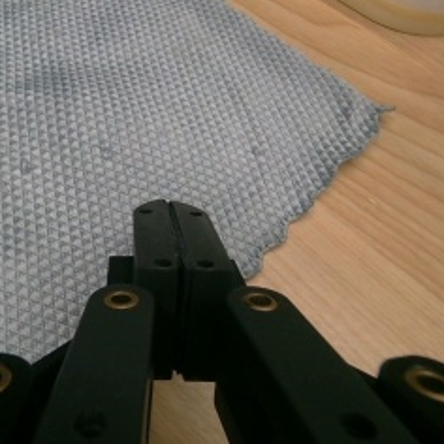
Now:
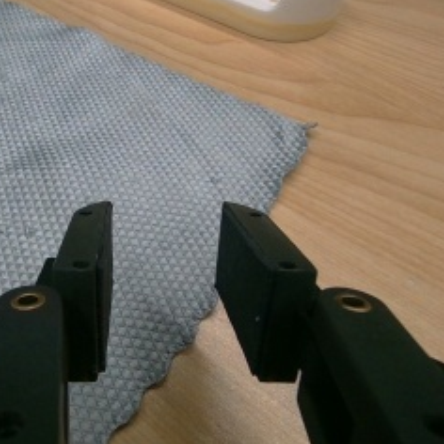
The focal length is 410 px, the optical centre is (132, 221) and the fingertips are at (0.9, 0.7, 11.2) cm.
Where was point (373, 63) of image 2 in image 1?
out of view
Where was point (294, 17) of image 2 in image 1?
[427, 3]
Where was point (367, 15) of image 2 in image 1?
out of view
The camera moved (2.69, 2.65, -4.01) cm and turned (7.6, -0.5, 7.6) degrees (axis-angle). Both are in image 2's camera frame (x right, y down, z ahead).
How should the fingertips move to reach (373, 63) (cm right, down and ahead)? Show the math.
In image 1: out of view, so can't triangulate
Estimated depth ≈ 20.6 cm
Right of the camera ≈ 12.2 cm
Down from the camera ≈ -8.1 cm
Offset = (right, down, depth) − fingertips = (12.2, -8.1, 20.6) − (0.9, 0.7, 11.2) = (11.3, -8.8, 9.4) cm
Between the fingers? no
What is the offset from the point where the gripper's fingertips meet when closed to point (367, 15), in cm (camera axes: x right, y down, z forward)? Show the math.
In image 1: out of view, so can't triangulate
Estimated depth ≈ 23.3 cm
Right of the camera ≈ 13.5 cm
Down from the camera ≈ -11.8 cm
Offset = (right, down, depth) − fingertips = (13.5, -11.8, 23.3) − (0.9, 0.7, 11.2) = (12.6, -12.5, 12.1) cm
Between the fingers? no
